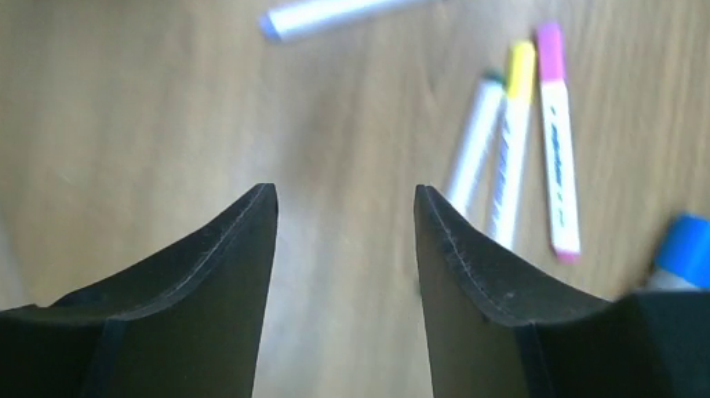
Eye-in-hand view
If the purple-capped marker at (x=326, y=11) were moved halfway toward the pink-capped marker at (x=549, y=36), would it then be left of the pink-capped marker at (x=549, y=36) in the camera's view?
1. no 2. yes
-> 2
Someone behind the camera is looking at the pink-capped marker at (x=549, y=36). Which way should they turn their head to see the purple-capped marker at (x=326, y=11), left or right?
1. right 2. left
-> 2
